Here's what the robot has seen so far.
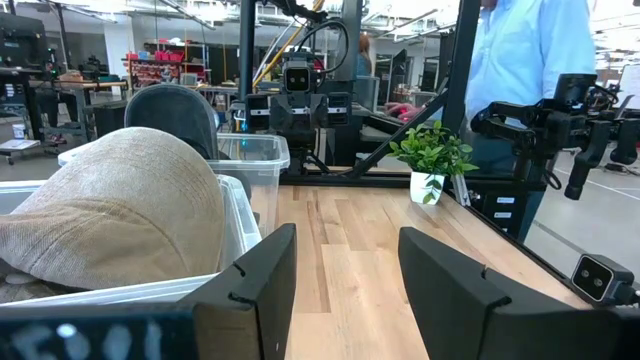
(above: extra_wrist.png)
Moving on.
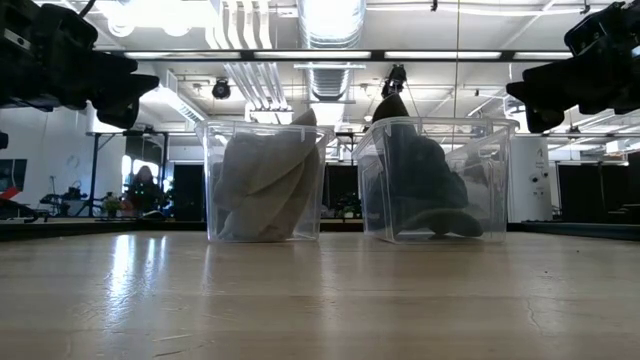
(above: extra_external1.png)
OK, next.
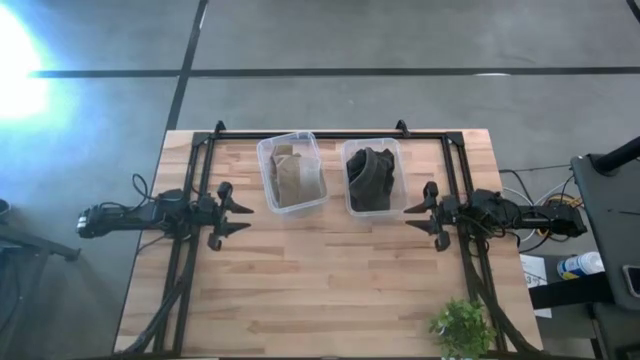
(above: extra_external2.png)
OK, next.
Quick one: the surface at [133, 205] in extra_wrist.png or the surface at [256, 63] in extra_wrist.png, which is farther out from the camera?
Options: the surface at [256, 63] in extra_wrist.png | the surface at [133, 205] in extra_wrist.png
the surface at [256, 63] in extra_wrist.png
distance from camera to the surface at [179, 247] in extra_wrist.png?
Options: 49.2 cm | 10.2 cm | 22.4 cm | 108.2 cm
22.4 cm
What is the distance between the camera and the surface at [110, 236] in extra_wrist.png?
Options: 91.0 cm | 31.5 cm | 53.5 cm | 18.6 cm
18.6 cm
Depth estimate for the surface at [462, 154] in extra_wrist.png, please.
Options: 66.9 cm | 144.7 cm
66.9 cm
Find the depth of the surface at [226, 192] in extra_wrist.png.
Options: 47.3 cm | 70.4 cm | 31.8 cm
31.8 cm
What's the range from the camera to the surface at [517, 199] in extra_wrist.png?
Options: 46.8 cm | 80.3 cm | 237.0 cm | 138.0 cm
80.3 cm
